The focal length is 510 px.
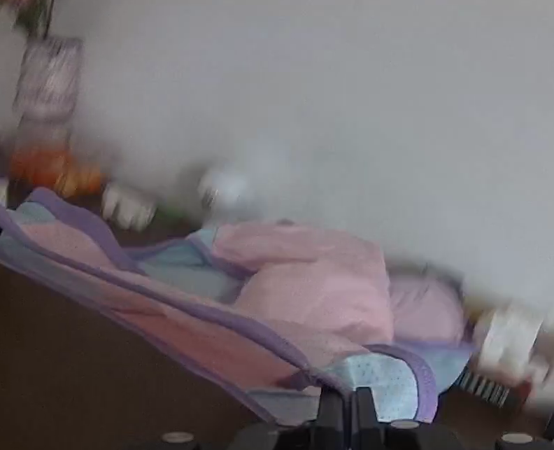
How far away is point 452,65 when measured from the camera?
2.014 feet

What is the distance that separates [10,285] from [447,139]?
0.571 meters

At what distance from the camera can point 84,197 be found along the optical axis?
2.796 ft

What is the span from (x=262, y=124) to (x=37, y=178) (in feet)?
1.288

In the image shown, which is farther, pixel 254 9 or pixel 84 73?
pixel 84 73

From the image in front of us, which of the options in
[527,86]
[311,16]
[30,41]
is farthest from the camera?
[30,41]

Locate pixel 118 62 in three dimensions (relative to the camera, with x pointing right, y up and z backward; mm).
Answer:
(-303, 308, -922)

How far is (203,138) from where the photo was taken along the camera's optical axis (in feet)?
2.765

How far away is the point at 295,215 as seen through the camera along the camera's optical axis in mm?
775

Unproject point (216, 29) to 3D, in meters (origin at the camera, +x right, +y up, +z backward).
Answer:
(-0.103, 0.314, -0.793)

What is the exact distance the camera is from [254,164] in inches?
31.46

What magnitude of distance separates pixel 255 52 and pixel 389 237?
344 millimetres

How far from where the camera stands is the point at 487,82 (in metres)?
0.594

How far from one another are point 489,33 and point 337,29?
8.25 inches

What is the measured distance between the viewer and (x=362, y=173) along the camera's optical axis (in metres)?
0.708

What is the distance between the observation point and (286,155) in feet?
2.515

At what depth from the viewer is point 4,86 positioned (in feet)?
3.947

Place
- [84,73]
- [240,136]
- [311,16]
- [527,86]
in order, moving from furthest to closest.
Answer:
[84,73] > [240,136] > [311,16] > [527,86]

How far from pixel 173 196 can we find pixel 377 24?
0.448m

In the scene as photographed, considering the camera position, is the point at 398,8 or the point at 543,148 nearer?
the point at 543,148

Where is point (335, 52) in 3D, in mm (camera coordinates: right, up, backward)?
(76, 241, -696)

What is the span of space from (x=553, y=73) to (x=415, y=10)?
19.6cm
